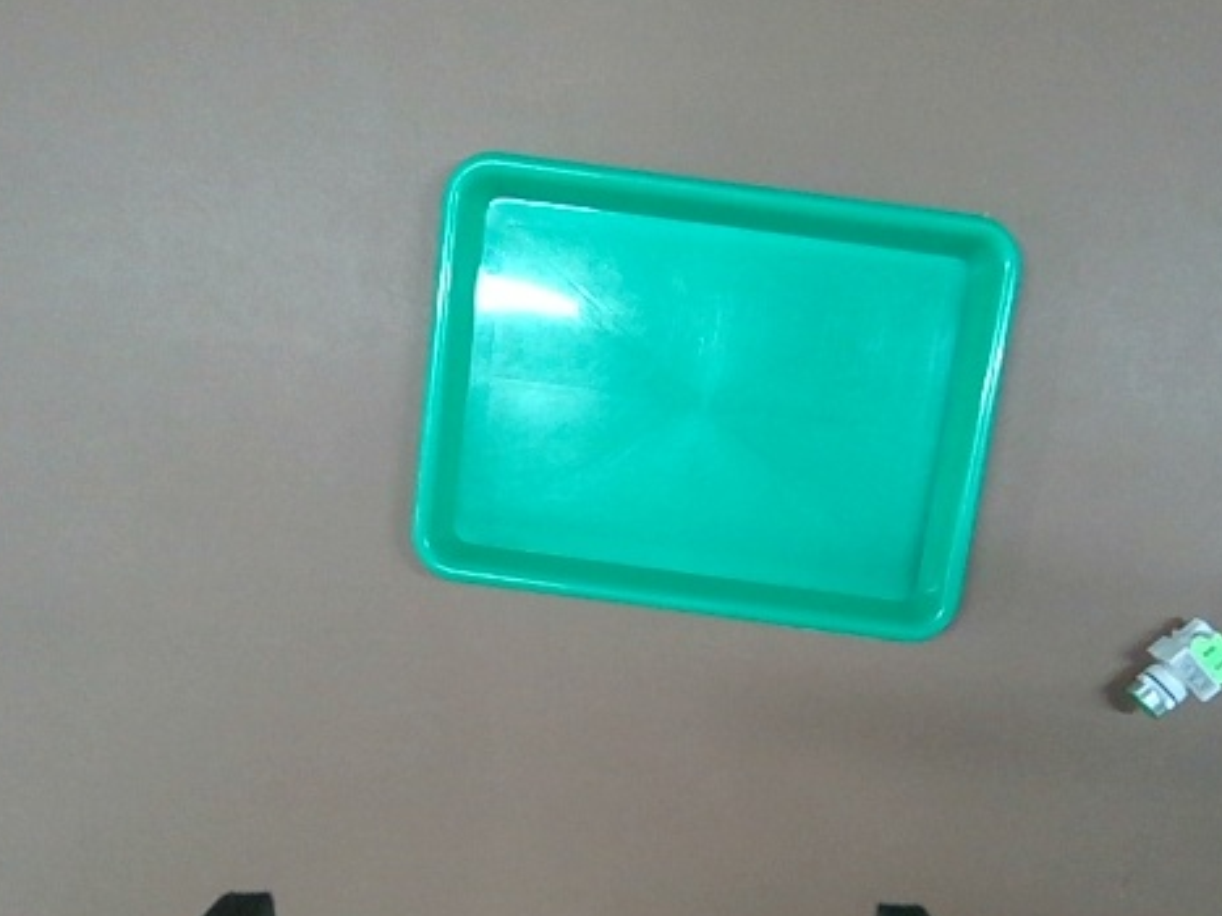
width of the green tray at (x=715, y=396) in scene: 0.33 metres.
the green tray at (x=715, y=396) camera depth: 0.63 metres.
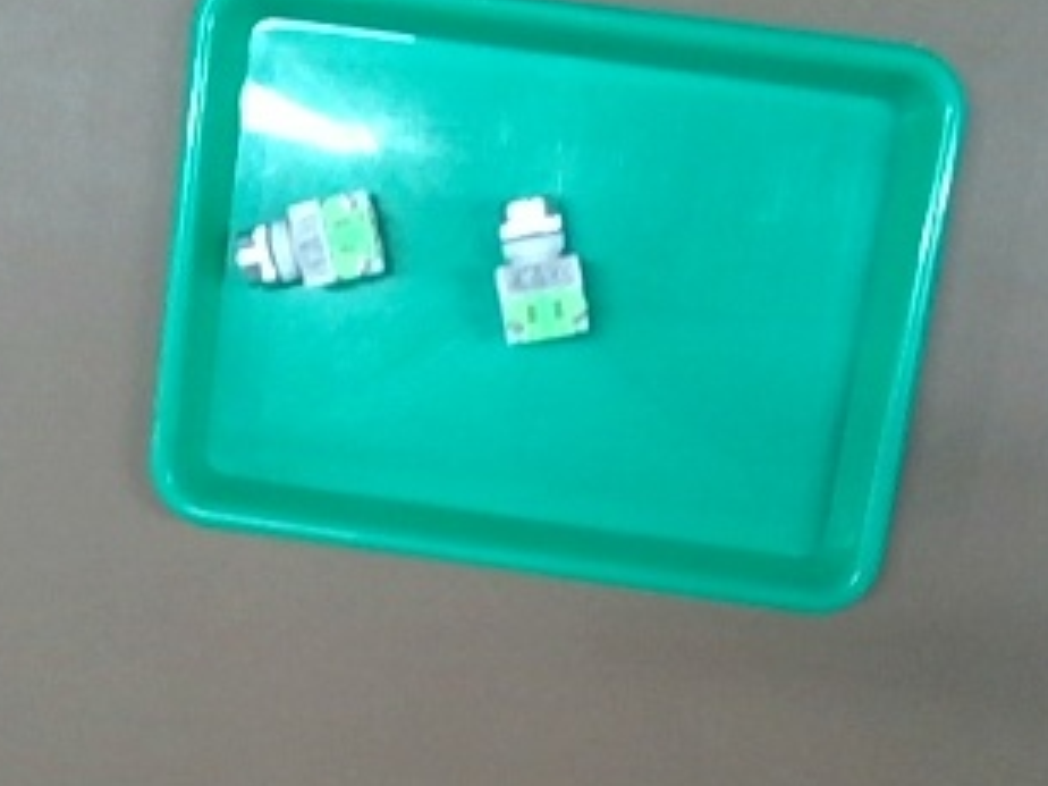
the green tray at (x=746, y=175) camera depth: 0.60 metres.
